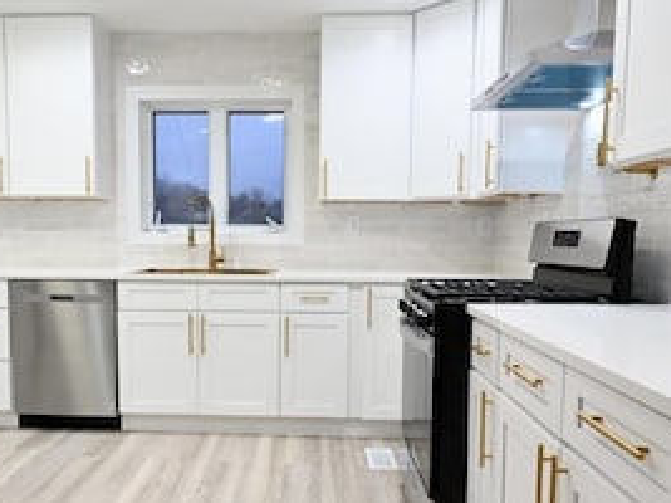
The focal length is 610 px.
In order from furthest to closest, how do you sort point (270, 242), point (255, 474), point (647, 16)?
point (270, 242)
point (255, 474)
point (647, 16)

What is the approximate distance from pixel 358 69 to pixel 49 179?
200 centimetres

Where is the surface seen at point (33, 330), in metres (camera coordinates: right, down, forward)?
(-1.80, 0.47, 3.43)

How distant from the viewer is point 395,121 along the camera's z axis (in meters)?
3.70

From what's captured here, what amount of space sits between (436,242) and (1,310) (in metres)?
2.72

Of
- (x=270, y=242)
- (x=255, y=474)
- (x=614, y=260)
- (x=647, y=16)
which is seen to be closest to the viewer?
(x=647, y=16)

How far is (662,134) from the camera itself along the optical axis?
1.66 metres

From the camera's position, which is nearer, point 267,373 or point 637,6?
point 637,6

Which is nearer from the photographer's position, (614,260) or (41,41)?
(614,260)

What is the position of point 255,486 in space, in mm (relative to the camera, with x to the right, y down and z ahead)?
(-385, 1094, 2734)

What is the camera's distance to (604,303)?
2152 mm

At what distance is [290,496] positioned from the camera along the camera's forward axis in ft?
8.65

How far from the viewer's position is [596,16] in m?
2.31

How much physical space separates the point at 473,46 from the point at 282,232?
5.24 ft

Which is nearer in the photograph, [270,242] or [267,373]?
[267,373]

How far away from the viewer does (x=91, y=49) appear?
144 inches

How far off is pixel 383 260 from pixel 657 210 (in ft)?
6.60

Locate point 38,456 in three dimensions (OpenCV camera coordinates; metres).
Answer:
(-1.57, 1.08, 3.02)

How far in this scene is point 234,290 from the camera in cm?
346

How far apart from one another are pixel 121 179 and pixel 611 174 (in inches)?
115

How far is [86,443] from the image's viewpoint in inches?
128

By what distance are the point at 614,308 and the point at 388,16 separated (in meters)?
2.36

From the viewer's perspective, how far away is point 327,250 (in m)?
4.07
